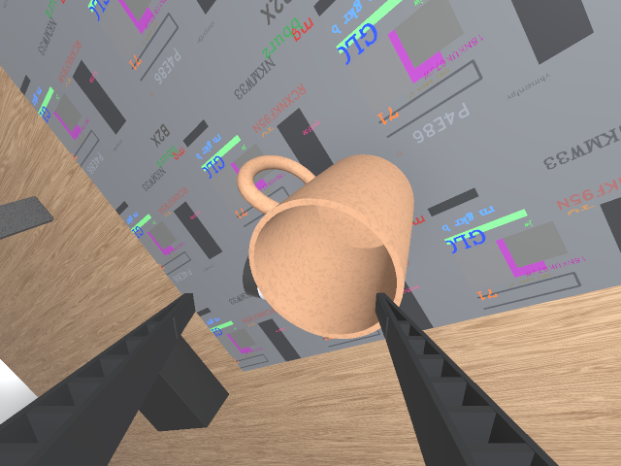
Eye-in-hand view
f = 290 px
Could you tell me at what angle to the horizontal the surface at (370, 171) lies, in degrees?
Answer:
approximately 89°
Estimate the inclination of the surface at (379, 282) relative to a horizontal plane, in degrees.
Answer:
approximately 90°
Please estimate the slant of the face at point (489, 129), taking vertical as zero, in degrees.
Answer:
approximately 90°
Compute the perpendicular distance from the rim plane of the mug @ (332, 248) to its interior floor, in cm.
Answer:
approximately 10.5 cm
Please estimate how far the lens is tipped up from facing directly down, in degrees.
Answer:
approximately 33°
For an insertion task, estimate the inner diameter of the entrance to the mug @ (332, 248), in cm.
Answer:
approximately 7.8 cm
